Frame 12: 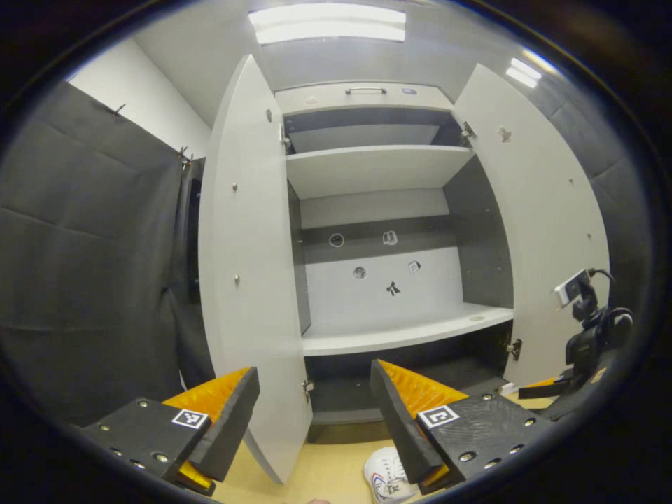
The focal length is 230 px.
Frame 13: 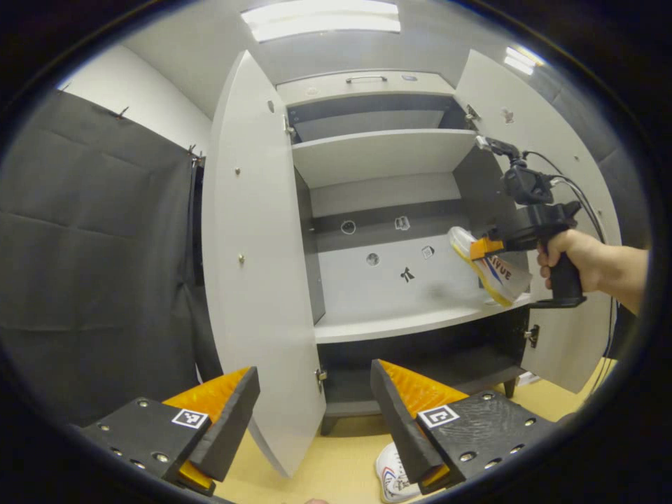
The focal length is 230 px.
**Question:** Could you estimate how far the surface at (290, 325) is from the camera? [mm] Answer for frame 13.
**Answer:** 281

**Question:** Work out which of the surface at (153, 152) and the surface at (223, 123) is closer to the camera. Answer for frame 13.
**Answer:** surface at (223, 123)

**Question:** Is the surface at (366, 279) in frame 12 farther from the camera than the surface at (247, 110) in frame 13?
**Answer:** Yes.

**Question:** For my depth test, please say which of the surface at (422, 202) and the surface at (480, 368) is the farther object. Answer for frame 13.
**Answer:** surface at (422, 202)

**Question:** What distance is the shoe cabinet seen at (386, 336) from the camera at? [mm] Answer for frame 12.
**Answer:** 410

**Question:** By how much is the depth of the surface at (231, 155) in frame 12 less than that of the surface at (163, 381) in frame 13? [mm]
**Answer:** 371

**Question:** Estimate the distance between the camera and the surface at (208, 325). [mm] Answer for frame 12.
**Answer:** 140

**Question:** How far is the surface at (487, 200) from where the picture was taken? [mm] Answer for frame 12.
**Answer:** 467

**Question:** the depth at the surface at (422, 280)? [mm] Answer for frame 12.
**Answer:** 637

